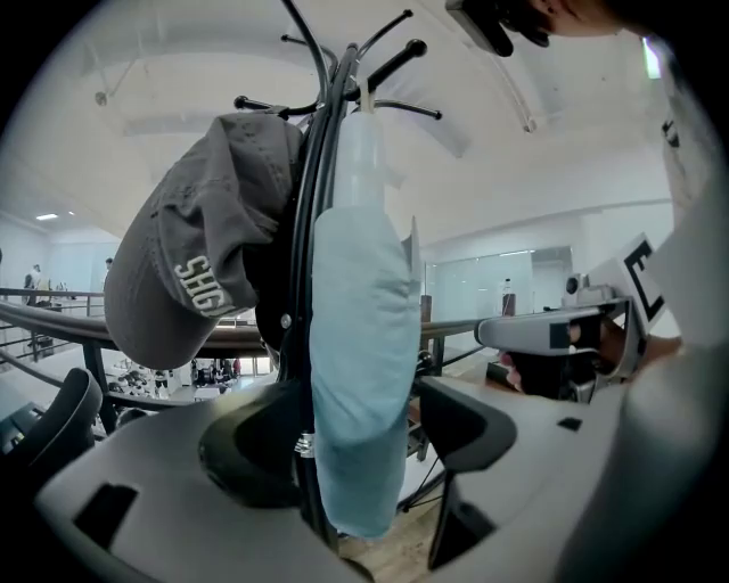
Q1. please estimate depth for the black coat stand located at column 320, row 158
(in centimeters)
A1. ~13.4 centimeters

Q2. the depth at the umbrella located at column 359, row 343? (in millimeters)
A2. ~84 millimeters

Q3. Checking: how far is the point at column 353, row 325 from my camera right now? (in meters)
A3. ~0.084 meters

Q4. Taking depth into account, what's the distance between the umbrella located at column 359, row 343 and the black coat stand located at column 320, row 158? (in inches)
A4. ~6.5 inches

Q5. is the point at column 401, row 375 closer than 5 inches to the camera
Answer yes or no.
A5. Yes

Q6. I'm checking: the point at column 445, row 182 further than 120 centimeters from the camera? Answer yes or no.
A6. Yes

